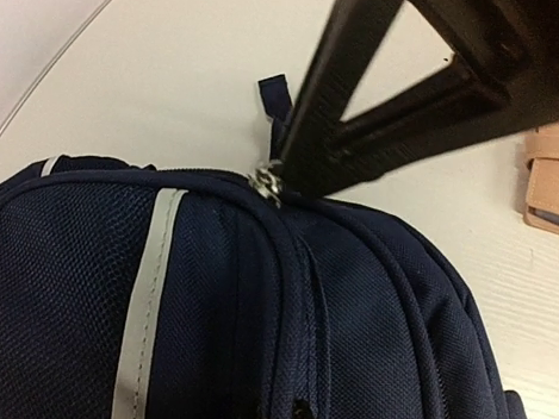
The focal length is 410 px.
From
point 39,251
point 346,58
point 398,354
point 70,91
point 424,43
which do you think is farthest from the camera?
point 70,91

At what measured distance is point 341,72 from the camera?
0.092m

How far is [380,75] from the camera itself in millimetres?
324

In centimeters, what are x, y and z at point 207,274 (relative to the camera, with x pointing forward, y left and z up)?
(11.8, 2.1, -1.9)

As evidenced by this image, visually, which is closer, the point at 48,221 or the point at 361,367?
the point at 361,367

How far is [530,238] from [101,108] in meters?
0.404

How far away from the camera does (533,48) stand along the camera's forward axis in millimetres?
72

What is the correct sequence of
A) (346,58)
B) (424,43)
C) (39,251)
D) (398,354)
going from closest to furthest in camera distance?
(346,58)
(398,354)
(39,251)
(424,43)

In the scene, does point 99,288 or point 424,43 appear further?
point 424,43

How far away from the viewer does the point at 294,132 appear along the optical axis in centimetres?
10.6

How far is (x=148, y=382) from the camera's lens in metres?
0.104

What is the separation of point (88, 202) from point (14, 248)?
1.47 inches

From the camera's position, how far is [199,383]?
103mm

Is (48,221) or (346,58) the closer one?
(346,58)

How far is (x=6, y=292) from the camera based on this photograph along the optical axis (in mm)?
124

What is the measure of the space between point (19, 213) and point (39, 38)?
0.458m

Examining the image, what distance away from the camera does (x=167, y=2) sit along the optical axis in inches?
17.59

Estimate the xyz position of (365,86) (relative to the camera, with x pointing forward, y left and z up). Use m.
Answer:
(0.322, -0.071, 0.102)

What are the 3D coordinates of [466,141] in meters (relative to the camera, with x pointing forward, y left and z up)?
(0.097, -0.049, 0.018)

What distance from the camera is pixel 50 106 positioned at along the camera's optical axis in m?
0.414

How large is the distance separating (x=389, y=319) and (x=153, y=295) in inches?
2.78

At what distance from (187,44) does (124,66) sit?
77mm

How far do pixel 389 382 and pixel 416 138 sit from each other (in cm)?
6.8
